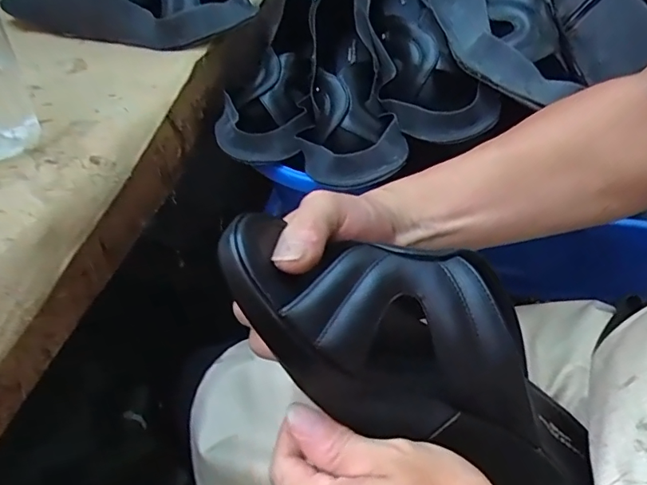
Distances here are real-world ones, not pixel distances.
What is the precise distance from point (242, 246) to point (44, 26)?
0.410m

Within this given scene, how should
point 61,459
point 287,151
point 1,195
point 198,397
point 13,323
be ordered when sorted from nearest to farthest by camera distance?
point 13,323 < point 1,195 < point 198,397 < point 287,151 < point 61,459

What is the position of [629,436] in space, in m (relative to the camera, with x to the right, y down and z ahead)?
(0.150, 0.095, 0.239)

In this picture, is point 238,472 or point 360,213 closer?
point 360,213

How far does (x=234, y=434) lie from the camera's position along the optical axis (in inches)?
15.53

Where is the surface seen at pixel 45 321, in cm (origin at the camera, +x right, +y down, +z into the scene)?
(-16.8, 4.8, 30.9)

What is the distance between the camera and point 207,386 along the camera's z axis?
1.400ft

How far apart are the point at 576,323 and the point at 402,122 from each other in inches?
8.78

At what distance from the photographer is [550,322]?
0.391 meters

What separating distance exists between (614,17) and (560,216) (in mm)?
197

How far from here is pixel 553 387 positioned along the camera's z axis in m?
0.329

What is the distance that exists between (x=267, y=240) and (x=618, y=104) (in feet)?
0.828

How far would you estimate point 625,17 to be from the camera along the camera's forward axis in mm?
413

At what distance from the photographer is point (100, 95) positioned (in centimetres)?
41.6

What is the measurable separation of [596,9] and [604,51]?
1.37 inches

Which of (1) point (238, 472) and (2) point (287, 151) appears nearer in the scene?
(1) point (238, 472)

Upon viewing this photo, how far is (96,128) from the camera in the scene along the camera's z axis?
1.255ft

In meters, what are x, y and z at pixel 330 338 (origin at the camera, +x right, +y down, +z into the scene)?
(0.004, 0.046, 0.237)

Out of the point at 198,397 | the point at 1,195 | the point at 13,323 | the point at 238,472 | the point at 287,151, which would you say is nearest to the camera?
the point at 13,323

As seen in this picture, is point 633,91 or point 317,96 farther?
point 317,96

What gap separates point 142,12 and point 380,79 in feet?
0.761

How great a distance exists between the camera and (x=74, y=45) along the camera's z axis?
494 mm

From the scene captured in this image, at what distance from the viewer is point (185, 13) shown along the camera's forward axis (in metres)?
0.494
